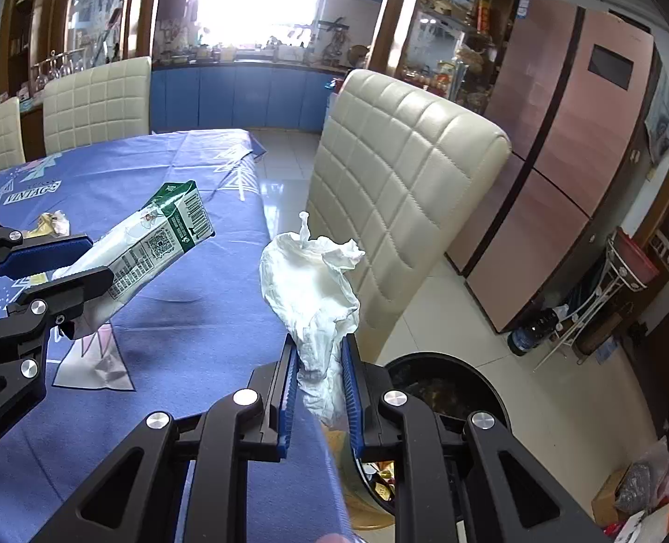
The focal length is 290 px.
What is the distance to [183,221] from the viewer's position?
146 mm

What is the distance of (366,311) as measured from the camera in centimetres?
42.6

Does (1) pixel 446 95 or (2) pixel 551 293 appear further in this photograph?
(1) pixel 446 95

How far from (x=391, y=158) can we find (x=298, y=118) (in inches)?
116.57

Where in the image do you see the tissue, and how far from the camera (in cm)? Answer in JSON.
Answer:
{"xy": [312, 285], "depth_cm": 12.0}

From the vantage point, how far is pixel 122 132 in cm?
58.2

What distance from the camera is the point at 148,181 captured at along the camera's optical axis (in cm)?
37.5

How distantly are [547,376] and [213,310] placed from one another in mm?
1731

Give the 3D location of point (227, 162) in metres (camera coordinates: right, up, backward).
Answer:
(-0.187, 0.193, -0.455)

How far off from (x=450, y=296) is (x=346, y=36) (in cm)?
321.2

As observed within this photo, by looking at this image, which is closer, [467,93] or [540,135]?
[540,135]

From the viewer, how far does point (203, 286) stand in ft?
0.859

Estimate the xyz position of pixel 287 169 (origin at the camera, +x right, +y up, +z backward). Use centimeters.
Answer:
(-37.2, 82.5, -220.7)

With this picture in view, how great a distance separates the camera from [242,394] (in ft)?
0.252

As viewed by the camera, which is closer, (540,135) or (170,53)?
(540,135)

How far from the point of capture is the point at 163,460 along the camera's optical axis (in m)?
0.049

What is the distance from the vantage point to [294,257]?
0.127m

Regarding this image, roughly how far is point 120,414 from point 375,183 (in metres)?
0.425

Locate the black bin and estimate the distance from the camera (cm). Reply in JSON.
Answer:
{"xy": [442, 382], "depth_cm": 36.8}
